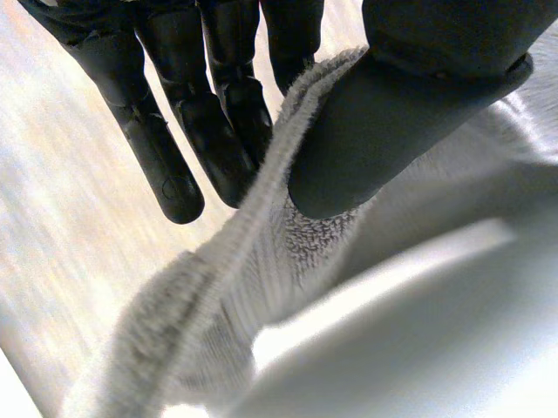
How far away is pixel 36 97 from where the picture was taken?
0.500 meters

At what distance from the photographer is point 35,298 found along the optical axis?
0.504m

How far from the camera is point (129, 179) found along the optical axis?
0.535 m

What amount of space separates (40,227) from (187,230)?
0.699 feet

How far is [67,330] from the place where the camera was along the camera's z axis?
0.516m

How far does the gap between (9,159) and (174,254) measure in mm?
274

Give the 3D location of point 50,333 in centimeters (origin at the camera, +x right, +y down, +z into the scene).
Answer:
(-34.5, 18.3, 51.0)

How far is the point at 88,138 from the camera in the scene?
519 millimetres

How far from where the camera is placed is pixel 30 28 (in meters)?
0.497

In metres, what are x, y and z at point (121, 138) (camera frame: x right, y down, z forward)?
(-0.247, -0.115, 0.531)

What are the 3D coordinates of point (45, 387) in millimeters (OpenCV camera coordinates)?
(-350, 264, 507)

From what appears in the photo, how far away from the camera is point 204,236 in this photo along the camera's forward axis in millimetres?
565

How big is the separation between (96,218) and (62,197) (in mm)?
57

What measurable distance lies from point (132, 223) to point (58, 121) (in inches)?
7.29

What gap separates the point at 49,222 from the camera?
50.8 centimetres

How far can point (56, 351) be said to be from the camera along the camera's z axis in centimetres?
51.2

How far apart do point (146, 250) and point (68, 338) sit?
0.568ft

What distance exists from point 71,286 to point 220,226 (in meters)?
0.240
